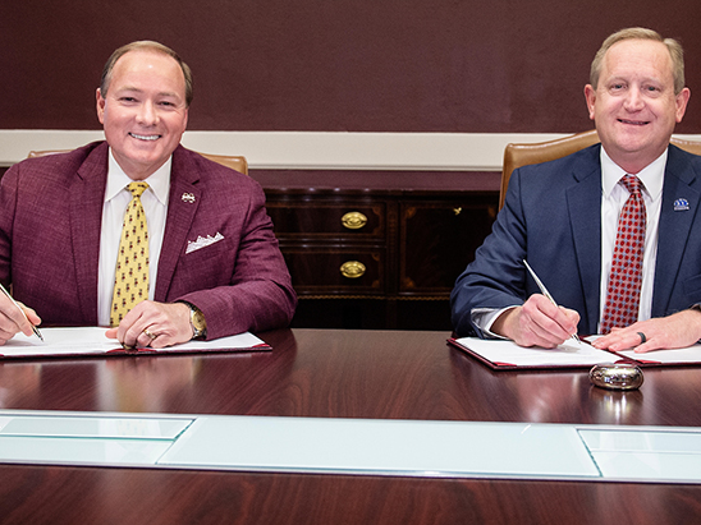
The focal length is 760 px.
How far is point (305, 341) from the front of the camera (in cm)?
150

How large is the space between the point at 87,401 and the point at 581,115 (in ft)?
11.3

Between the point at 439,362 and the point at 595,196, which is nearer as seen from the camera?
the point at 439,362

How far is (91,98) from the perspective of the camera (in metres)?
4.07

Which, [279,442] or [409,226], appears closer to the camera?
[279,442]

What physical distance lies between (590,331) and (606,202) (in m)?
0.35

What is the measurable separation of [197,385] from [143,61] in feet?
3.97

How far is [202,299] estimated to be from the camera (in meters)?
1.55

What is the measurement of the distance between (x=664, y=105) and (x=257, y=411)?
4.93ft

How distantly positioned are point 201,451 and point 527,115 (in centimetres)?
349

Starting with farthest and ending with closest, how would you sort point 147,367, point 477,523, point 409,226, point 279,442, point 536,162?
point 409,226
point 536,162
point 147,367
point 279,442
point 477,523

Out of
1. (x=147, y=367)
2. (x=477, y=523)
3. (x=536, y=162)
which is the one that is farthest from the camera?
(x=536, y=162)

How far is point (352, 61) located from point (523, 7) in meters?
0.94

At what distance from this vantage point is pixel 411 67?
13.1 feet

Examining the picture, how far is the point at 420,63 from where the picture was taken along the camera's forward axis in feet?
13.1

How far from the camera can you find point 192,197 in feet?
6.45

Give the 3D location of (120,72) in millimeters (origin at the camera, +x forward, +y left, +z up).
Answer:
(2049, 619, 515)

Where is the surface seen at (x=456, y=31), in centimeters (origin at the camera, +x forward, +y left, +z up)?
(396, -56, 122)

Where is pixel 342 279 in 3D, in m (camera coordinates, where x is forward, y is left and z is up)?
(3.44, 0.04, -0.07)

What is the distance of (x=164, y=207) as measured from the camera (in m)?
2.03

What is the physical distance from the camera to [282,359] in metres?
1.33

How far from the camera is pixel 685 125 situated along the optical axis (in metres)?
3.99
